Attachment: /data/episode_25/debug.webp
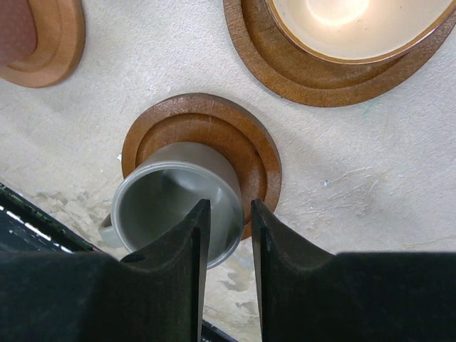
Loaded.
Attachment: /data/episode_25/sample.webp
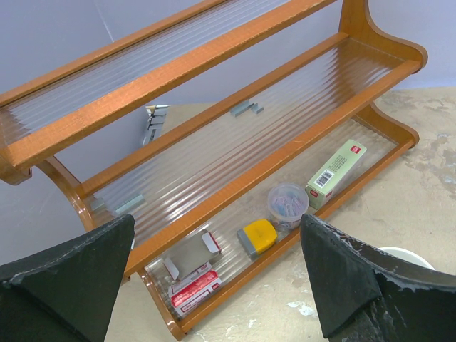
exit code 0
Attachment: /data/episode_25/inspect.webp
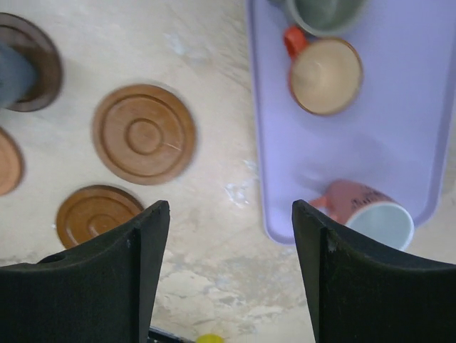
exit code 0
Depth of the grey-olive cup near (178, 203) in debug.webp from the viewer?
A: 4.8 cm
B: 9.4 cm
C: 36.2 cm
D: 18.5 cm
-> D: 18.5 cm
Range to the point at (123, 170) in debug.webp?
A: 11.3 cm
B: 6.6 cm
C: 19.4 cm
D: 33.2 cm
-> C: 19.4 cm
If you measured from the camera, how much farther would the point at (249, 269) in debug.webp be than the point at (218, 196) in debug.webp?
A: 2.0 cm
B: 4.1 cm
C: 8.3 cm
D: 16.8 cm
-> B: 4.1 cm
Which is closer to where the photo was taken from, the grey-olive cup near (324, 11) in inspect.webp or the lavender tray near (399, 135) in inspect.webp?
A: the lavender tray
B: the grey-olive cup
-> B: the grey-olive cup
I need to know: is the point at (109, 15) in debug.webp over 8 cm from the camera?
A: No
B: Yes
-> B: Yes
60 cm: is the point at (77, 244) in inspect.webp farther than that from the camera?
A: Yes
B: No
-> B: No
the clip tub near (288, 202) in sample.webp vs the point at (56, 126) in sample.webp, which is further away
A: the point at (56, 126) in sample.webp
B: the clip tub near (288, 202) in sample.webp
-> B: the clip tub near (288, 202) in sample.webp
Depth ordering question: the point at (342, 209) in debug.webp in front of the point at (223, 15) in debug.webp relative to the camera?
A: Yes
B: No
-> B: No
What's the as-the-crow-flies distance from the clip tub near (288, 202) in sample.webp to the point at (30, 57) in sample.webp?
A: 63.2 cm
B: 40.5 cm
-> B: 40.5 cm
